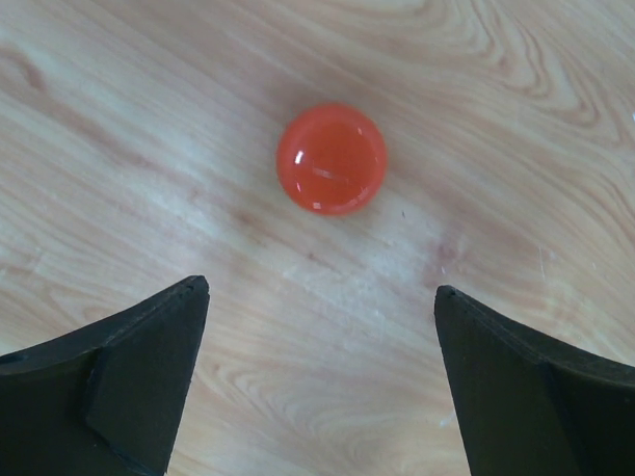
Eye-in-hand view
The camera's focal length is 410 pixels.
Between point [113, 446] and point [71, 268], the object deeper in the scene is point [71, 268].
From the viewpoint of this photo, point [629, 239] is 21.4 centimetres away.
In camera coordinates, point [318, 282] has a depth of 21.2 centimetres.
